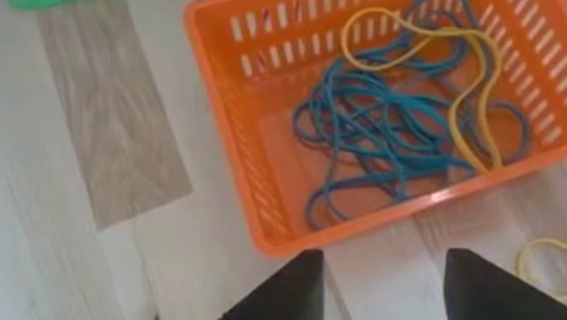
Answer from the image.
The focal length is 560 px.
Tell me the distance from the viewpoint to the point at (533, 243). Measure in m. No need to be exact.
0.24 metres.
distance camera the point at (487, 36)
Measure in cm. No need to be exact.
27 centimetres.
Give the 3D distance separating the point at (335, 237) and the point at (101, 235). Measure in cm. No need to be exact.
12 centimetres.
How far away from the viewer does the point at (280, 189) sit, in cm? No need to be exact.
26 centimetres.
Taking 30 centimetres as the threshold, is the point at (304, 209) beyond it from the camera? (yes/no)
No.
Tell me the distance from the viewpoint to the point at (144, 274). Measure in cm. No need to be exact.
25 centimetres.
